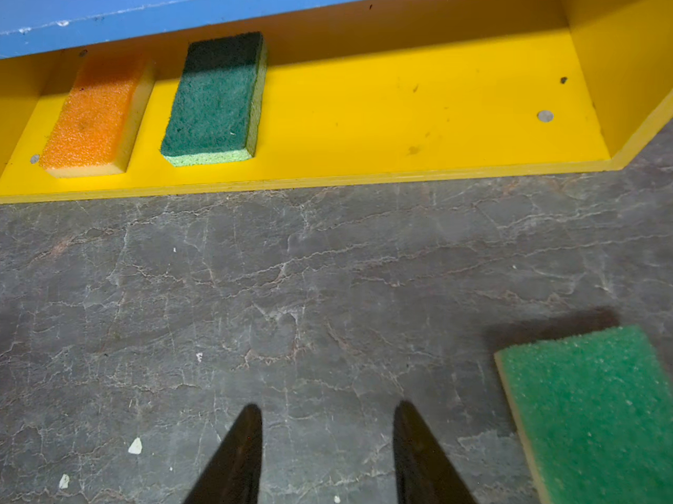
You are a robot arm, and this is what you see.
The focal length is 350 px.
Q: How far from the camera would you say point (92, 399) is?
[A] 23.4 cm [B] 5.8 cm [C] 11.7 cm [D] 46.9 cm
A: A
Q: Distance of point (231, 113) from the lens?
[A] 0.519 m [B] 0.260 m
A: B
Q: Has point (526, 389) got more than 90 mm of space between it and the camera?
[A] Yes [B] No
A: A
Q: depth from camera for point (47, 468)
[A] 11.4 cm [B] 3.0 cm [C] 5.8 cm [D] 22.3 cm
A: D
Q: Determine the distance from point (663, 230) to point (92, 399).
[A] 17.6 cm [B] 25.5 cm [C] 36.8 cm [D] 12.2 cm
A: C
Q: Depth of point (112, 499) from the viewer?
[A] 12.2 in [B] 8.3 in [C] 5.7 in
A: B
